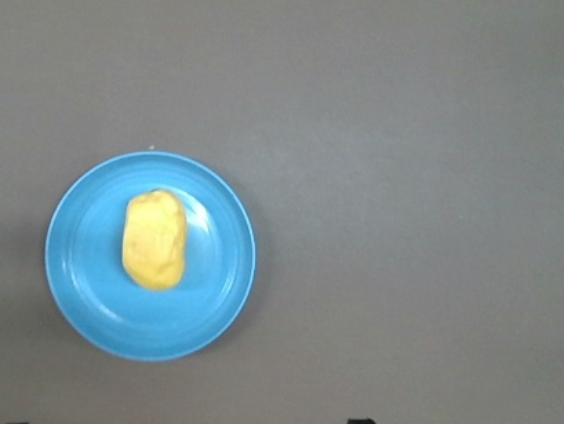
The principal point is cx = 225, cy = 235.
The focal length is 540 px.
Give the position of the yellow potato in the camera frame (x forward, y right, z down), in centimetres. [46.7, -6.2, 1.3]
